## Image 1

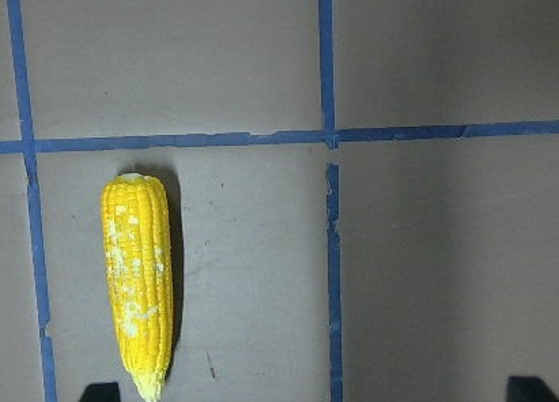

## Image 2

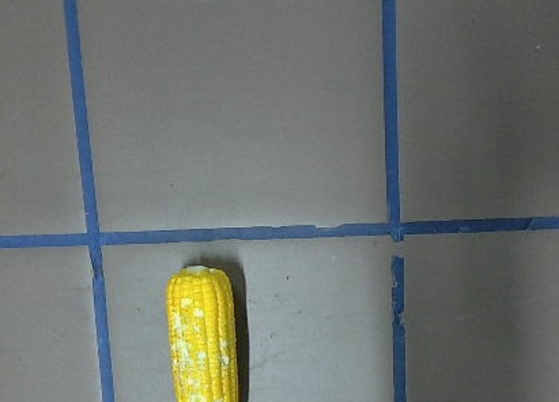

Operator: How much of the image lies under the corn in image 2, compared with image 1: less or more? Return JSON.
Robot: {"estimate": "less"}
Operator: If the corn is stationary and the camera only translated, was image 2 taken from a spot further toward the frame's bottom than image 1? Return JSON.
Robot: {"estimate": "no"}
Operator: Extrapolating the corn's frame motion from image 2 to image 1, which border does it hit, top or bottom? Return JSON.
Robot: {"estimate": "top"}
